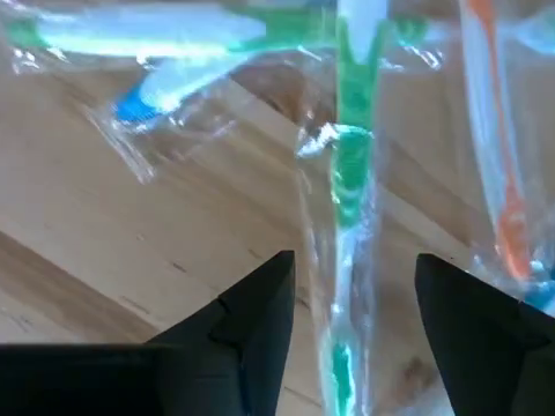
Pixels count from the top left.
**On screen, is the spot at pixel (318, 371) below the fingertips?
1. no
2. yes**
2. yes

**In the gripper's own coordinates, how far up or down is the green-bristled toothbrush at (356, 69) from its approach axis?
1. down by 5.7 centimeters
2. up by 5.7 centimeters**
2. up by 5.7 centimeters

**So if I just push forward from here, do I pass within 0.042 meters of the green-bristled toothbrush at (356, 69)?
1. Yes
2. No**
2. No

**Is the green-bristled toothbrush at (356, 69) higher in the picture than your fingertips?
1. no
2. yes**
2. yes

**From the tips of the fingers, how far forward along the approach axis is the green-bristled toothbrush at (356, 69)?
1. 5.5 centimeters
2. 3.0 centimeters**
2. 3.0 centimeters

